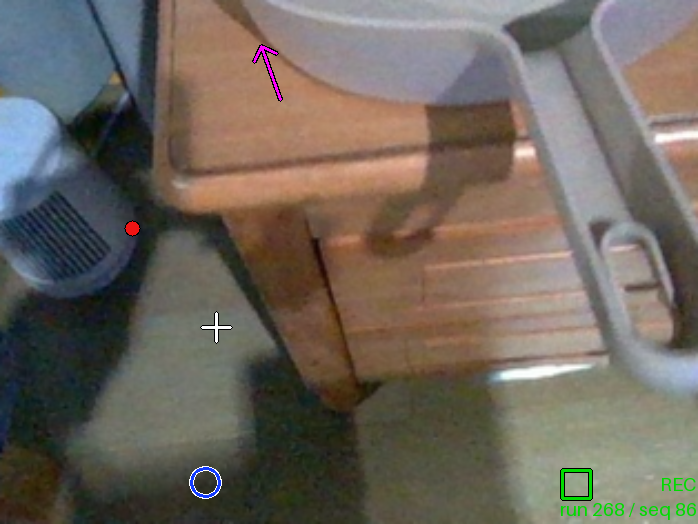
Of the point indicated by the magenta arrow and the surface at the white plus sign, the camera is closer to the point indicated by the magenta arrow.
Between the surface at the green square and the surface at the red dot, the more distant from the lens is the surface at the red dot.
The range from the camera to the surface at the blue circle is 77 cm.
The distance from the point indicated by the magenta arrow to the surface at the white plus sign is 50 cm.
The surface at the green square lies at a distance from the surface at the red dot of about 46 cm.
